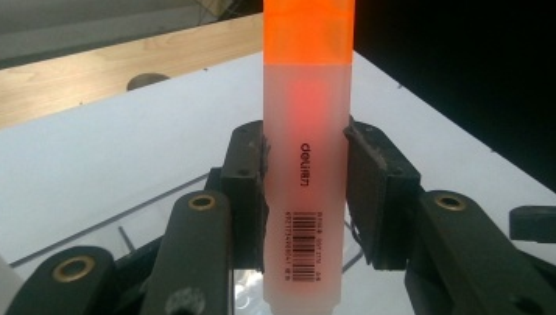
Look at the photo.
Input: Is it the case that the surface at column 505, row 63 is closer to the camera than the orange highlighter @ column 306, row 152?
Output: no
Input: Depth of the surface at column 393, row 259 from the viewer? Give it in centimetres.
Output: 8.0
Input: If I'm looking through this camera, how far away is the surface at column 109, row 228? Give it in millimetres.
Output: 220
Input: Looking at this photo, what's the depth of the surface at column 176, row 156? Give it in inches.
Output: 10.7
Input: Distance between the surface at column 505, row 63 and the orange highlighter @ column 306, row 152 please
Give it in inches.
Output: 21.0
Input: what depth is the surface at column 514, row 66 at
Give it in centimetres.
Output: 48.5
